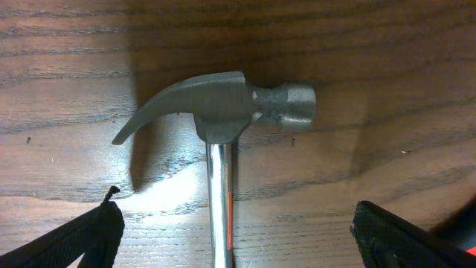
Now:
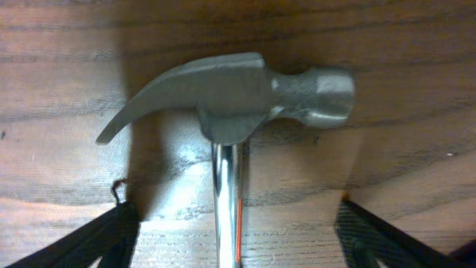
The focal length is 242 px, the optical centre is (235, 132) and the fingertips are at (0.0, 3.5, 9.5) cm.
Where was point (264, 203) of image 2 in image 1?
[252, 198]
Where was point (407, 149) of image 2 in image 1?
[369, 148]
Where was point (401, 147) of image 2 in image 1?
[364, 146]
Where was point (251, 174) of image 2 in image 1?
[239, 171]
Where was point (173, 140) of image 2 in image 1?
[173, 142]
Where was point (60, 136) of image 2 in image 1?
[77, 140]
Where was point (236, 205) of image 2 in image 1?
[227, 198]
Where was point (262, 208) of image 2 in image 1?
[250, 202]
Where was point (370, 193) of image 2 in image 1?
[341, 187]
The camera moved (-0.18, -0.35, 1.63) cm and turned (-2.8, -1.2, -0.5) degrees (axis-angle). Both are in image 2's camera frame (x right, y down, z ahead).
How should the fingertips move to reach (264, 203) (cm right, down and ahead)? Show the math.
Same point in image 1: (252, 198)
Lens distortion: small
Corrected for the turn = (252, 198) rotated by (2.8, 1.2, 0.5) degrees = (256, 186)
Disparity in y = 186 − 203 = -17 px
Pixels from centre = 186 − 132 = 54 px
Depth = (focal length × move down − pixels from centre × move ahead) ÷ disparity = (242 × (-0.35) − 54 × 1.63) ÷ (-17) = (-84.7 − 88.02) ÷ (-17) = -172.72 ÷ (-17) = 10.2 cm
Right of the camera = (x − centre x) × depth ÷ focal length = (264 − 235) × 10.2 ÷ 242 = 1.2 cm
Down from the camera = (y − centre y) × depth ÷ focal length = (203 − 132) × 10.2 ÷ 242 = 3.0 cm
From the fingertips = (right, down, depth) − fingertips = (1.2, 3.0, 10.2) − (0.0, 3.5, 9.5) = (1.2, -0.5, 0.7) cm
Between the fingers? maybe
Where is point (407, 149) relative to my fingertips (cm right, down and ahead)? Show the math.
Same point in image 1: (369, 148)
Lens distortion: small
Corrected for the turn = (369, 148) rotated by (2.8, 1.2, 0.5) degrees = (375, 137)
Disparity in x = 375 − 407 = -32 px
Pixels from centre = 375 − 235 = 140 px
Depth = (focal length × move right − pixels from centre × move ahead) ÷ disparity = (242 × (-0.18) − 140 × 1.63) ÷ (-32) = (-43.56 − 228.2) ÷ (-32) = -271.76 ÷ (-32) = 8.5 cm
Right of the camera = (x − centre x) × depth ÷ focal length = (407 − 235) × 8.5 ÷ 242 = 6.0 cm
Down from the camera = (y − centre y) × depth ÷ focal length = (149 − 132) × 8.5 ÷ 242 = 0.6 cm
From the fingertips = (right, down, depth) − fingertips = (6.0, 0.6, 8.5) − (0.0, 3.5, 9.5) = (6.0, -2.9, -1.0) cm
Between the fingers? no
